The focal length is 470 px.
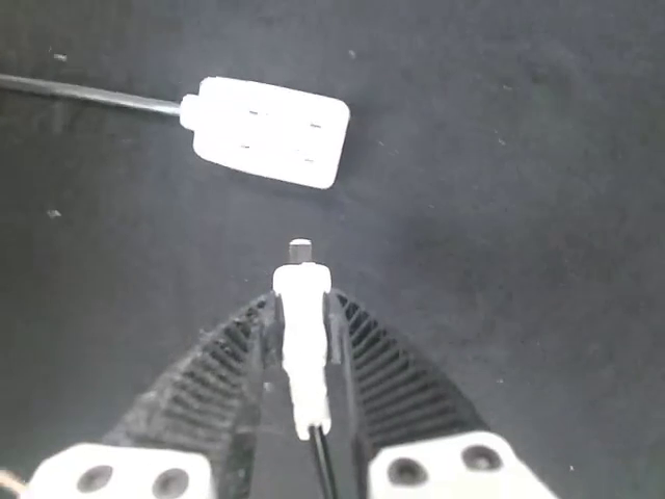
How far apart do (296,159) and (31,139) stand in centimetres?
10.2

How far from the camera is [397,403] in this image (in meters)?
0.088

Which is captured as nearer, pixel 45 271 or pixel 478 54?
pixel 478 54

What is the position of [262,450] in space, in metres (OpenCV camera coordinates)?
(-0.030, 0.097, 0.220)

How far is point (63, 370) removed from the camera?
8.12 inches

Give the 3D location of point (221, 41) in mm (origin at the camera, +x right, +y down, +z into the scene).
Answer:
(-37, -72, 168)

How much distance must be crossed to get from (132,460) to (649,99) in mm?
203

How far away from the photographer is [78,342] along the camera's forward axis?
0.663 feet

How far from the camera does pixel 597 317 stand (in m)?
0.203

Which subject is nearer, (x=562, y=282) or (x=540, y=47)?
(x=540, y=47)

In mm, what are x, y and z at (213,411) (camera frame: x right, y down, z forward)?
(-21, 31, 86)

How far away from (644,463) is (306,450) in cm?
16.4

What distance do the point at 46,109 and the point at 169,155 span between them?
4.6 cm

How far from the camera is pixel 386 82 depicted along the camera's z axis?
0.174 m

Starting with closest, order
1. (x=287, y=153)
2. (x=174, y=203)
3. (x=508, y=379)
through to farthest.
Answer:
(x=287, y=153)
(x=174, y=203)
(x=508, y=379)

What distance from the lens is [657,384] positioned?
0.214 meters

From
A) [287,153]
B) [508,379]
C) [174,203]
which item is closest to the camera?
[287,153]

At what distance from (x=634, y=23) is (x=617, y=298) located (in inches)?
4.26

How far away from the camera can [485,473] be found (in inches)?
2.84

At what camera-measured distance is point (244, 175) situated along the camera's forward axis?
18.3cm

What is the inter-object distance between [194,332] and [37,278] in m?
0.066

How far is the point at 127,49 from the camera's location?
0.553 ft

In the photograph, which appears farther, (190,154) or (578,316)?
(578,316)
